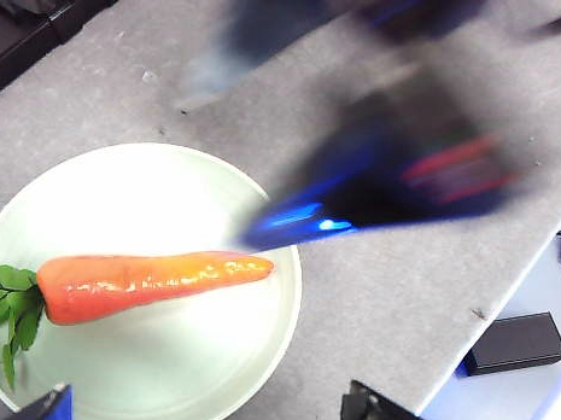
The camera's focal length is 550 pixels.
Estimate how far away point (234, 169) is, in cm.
36.0
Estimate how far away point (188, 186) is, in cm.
37.4
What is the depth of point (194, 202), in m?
0.373
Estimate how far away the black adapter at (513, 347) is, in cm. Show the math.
True size ≈ 9.9 cm
Edge pixels: (509, 319), (517, 368)
Apparent size = √((517 - 509)² + (368 - 319)²) = 50 px
Depth = focal length · true size / apparent size = 550 · 9.9 / 50 = 108.9 cm
